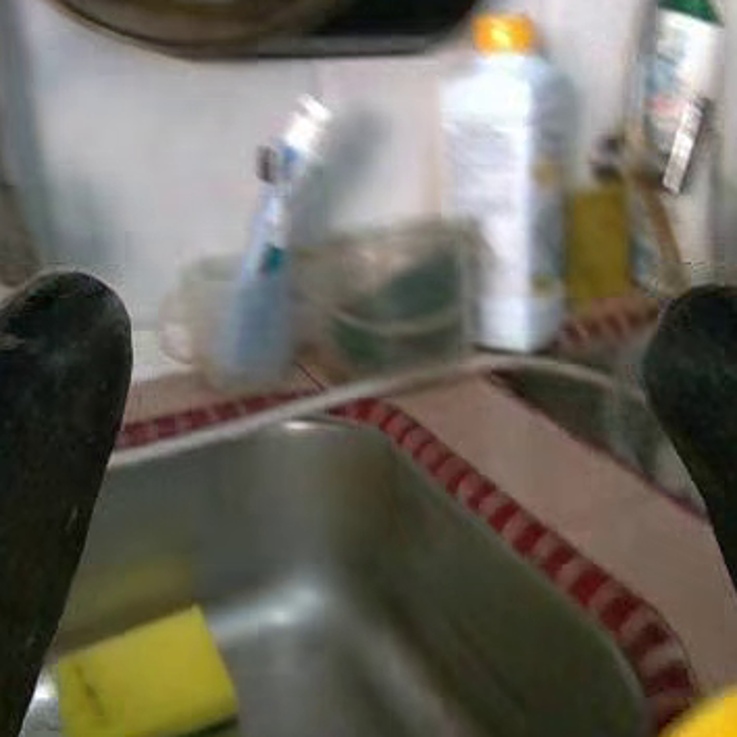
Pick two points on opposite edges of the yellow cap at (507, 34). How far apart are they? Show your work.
Physical span ~ 3.9 cm
Edge pixels: (475, 34), (536, 34)
Span in pixels = 536 - 475 = 61 px
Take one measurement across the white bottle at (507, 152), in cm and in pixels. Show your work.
Physical span ~ 22.4 cm
Edge pixels: (507, 15), (507, 350)
Span in pixels = 350 - 15 = 335 px
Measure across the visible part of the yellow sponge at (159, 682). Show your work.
Physical span ~ 9.2 cm
Edge pixels: (60, 718), (221, 660)
Span in pixels = sqrt((221 - 60)**2 + (718 - 660)**2) = 171 px
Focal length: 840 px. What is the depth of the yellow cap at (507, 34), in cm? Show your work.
Distance from the camera = focal length * physical span / span in pixels = 840 * 3.9 / 61 = 53.7 cm
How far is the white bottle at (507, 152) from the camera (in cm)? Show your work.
Distance from the camera = focal length * physical span / span in pixels = 840 * 22.4 / 335 = 56.2 cm
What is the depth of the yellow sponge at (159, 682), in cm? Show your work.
Distance from the camera = focal length * physical span / span in pixels = 840 * 9.2 / 171 = 45.2 cm
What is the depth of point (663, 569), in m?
0.35
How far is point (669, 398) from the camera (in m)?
0.10
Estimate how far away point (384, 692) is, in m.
0.48
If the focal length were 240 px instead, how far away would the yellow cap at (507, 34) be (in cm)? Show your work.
Distance from the camera = focal length * physical span / span in pixels = 240 * 3.9 / 61 = 15.3 cm
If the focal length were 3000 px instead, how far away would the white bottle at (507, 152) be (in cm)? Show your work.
Distance from the camera = focal length * physical span / span in pixels = 3000 * 22.4 / 335 = 200.6 cm
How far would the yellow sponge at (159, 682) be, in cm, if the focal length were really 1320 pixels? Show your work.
Distance from the camera = focal length * physical span / span in pixels = 1320 * 9.2 / 171 = 71.0 cm
